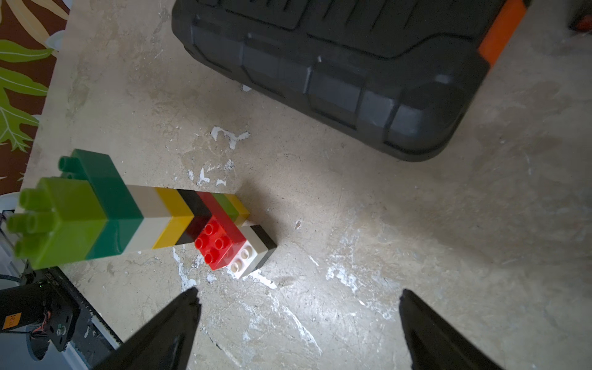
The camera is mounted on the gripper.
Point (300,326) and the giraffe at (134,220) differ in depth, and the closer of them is the giraffe at (134,220).
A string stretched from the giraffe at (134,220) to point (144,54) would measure 35 centimetres.
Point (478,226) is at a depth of 16 centimetres.
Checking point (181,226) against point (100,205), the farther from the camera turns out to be point (181,226).
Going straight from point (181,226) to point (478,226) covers 23 centimetres.
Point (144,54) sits 35 centimetres from the camera.
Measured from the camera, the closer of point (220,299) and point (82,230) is point (82,230).
